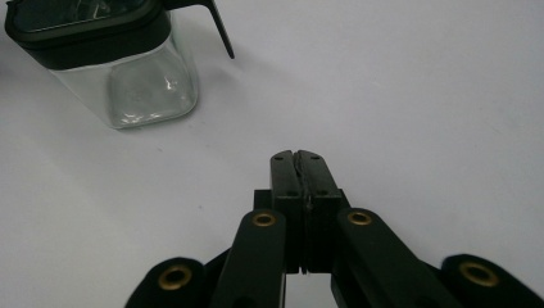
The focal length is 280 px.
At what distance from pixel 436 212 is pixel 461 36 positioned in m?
0.17

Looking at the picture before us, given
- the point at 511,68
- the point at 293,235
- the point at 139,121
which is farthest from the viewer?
the point at 511,68

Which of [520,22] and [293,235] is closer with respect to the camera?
[293,235]

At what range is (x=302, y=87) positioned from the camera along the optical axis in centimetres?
22.0

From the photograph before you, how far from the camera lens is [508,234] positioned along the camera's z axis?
0.17 meters

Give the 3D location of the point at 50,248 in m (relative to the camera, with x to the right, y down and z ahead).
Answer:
(-0.136, 0.058, 0.170)

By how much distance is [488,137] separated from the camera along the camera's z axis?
19.8 centimetres

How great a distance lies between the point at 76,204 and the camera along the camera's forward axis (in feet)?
0.60

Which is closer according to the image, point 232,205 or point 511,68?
point 232,205

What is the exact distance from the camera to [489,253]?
0.535 ft

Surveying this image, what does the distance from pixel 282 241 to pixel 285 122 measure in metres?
0.15

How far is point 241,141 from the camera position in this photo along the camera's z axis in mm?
200

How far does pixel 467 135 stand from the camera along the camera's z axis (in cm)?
19.9

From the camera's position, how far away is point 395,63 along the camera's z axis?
22.9 cm

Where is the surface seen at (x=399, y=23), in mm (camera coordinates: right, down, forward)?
(116, -117, 250)

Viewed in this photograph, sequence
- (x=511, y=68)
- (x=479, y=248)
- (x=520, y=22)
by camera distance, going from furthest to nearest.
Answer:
(x=520, y=22), (x=511, y=68), (x=479, y=248)

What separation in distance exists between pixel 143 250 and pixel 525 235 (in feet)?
0.76

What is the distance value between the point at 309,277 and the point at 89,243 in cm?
13.6

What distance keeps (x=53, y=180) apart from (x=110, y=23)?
0.408ft

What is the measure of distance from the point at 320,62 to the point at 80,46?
16.6 centimetres

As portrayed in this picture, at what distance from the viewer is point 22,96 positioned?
0.730ft

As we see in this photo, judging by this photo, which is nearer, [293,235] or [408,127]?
[293,235]

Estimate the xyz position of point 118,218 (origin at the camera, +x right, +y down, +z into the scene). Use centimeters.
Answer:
(-9.8, 4.2, 17.8)
